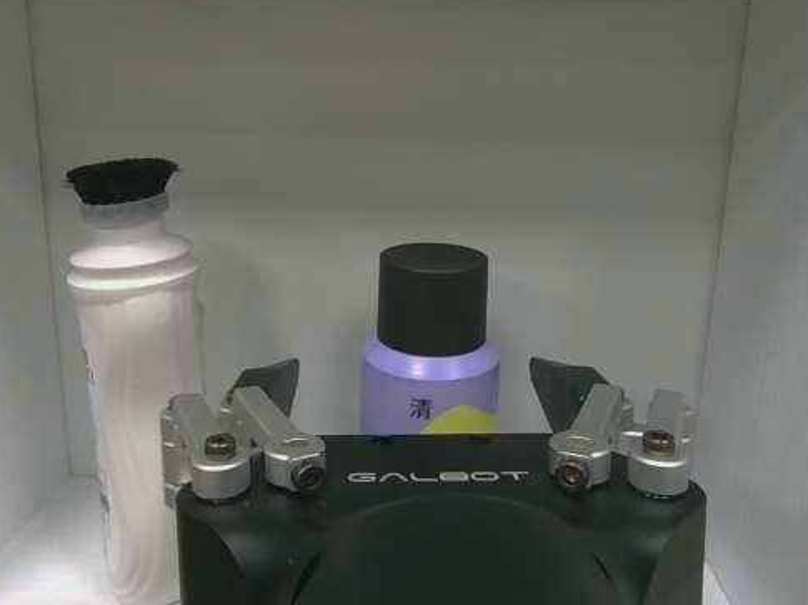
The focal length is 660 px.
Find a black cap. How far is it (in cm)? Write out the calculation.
Position in the image: (432, 302)
Endpoints: (379, 300), (485, 300)
Size in the image = 485 − 379 = 106 px
Real size ≈ 3.2 cm
Distance from the camera = focal length × real size / size in the image = 660 × 3.2 / 106 = 19.9 cm
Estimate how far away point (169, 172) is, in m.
0.20
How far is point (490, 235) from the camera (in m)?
0.25
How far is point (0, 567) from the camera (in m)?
0.23
